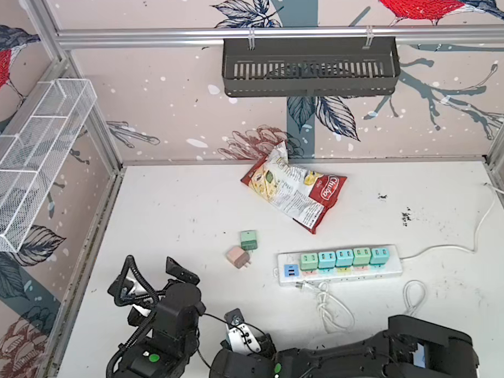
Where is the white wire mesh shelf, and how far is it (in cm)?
(0, 210), 72.5 cm
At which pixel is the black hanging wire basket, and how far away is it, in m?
(315, 66), 1.076 m
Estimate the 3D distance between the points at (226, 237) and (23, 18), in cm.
68.1
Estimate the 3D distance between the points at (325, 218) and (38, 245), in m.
0.70
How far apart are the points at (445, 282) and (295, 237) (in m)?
0.39
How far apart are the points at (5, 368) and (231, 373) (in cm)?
51.2
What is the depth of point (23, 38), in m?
0.87
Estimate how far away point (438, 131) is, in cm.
120.2
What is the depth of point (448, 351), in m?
0.51
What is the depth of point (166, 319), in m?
0.61
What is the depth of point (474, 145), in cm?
121.9
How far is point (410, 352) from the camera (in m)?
0.53
